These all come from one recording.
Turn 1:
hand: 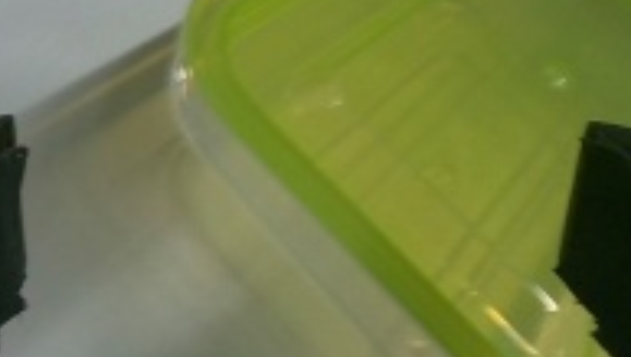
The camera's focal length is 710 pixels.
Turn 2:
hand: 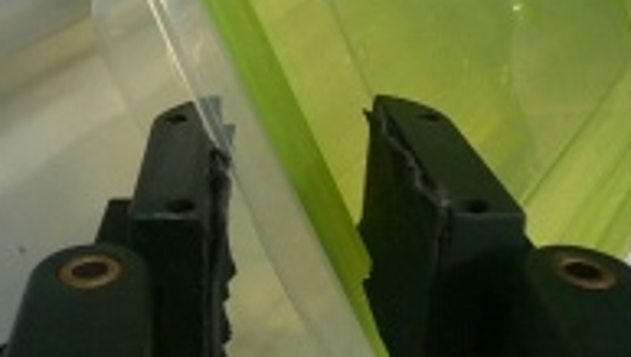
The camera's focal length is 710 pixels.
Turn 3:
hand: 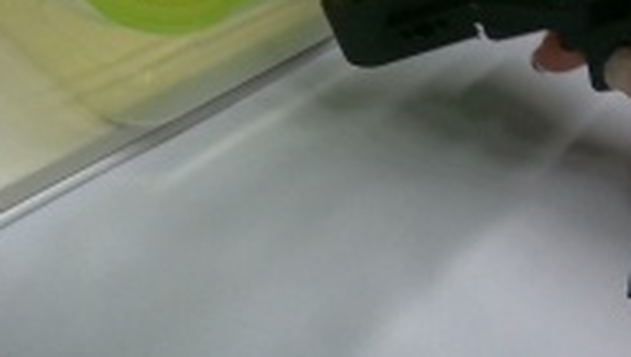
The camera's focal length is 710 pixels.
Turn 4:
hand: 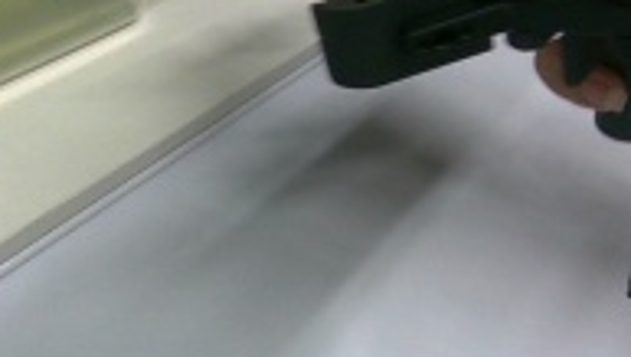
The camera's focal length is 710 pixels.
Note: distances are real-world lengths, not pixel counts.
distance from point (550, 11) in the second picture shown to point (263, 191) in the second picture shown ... 14.6 cm.
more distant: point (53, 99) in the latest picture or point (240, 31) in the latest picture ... Point (240, 31) in the latest picture.
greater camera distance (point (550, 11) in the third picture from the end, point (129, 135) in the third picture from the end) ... Point (550, 11) in the third picture from the end.
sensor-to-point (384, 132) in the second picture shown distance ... 9.9 cm.
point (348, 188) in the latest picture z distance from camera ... 27.5 cm.
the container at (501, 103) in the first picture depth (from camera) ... 21.6 cm.
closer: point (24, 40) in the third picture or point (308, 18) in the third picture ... Point (24, 40) in the third picture.
